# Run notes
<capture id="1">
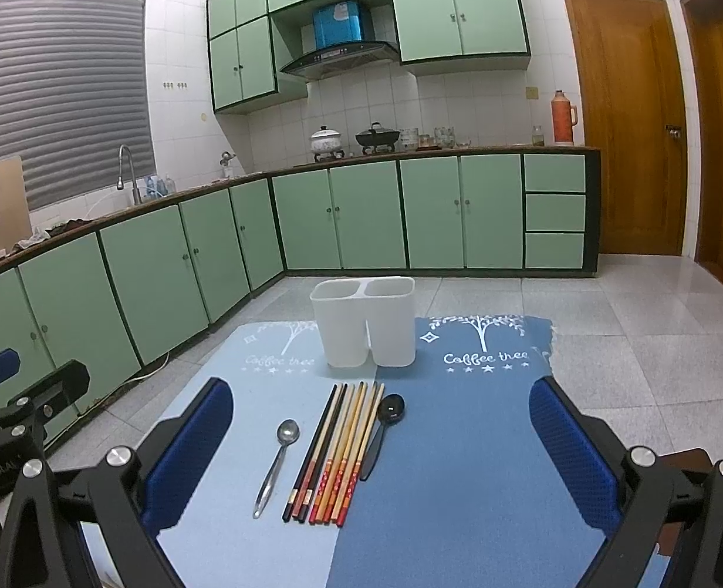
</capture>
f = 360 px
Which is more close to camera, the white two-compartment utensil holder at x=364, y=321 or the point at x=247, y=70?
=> the white two-compartment utensil holder at x=364, y=321
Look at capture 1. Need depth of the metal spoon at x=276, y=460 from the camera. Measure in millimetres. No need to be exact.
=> about 382 mm
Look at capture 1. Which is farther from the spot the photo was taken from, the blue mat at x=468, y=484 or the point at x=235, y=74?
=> the point at x=235, y=74
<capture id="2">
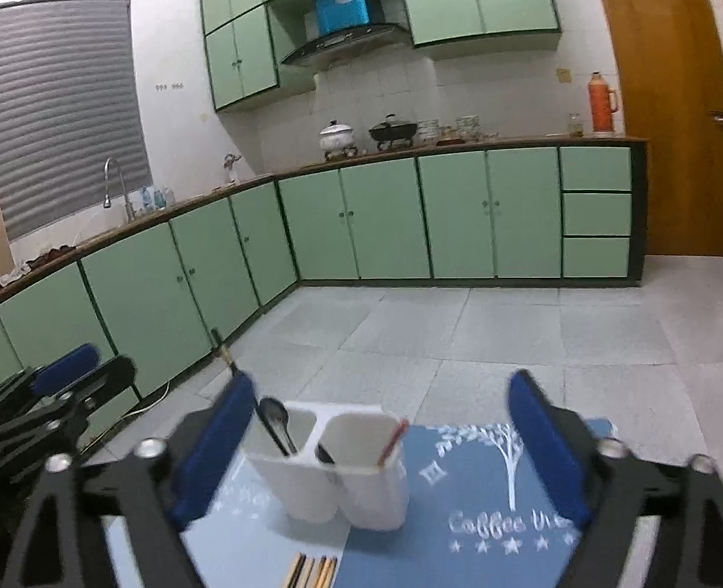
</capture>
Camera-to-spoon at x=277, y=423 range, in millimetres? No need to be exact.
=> about 344 mm
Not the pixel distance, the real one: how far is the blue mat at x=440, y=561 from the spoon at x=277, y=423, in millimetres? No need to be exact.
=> about 215 mm
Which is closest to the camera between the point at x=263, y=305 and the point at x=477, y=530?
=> the point at x=477, y=530
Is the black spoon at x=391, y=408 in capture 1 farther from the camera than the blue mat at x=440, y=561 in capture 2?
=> yes
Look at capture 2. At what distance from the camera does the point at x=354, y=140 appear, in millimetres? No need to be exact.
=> about 2146 mm
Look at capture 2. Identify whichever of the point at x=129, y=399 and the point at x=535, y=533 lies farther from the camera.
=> the point at x=129, y=399
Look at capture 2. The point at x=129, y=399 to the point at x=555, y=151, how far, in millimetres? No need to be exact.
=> about 2270 mm
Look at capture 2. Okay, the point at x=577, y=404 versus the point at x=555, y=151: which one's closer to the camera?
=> the point at x=577, y=404
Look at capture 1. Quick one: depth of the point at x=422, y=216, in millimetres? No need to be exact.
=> about 2113 mm
